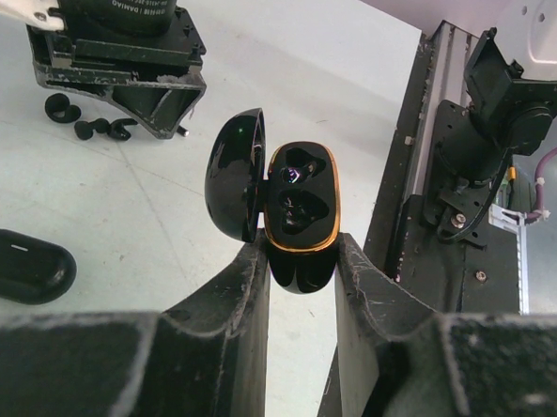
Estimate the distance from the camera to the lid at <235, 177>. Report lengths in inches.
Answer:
4.4
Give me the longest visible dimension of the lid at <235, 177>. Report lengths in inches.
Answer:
1.5
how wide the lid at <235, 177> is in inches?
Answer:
0.6
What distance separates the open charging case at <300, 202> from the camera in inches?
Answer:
4.8
